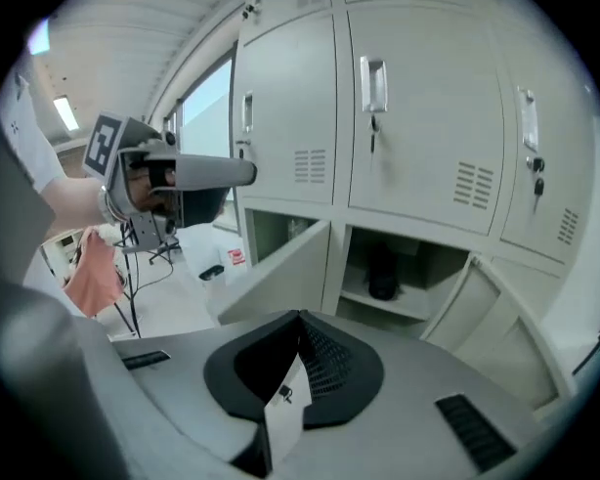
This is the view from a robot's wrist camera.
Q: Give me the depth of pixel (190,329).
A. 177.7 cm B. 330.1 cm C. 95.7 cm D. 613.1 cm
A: C
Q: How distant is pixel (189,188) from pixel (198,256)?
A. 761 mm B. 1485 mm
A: B
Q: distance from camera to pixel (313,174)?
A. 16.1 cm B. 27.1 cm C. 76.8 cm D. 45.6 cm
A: B
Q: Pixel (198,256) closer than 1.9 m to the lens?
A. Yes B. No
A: A
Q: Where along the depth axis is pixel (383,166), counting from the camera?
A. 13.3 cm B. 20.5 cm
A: B
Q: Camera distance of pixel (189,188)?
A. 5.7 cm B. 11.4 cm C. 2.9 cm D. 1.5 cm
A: B
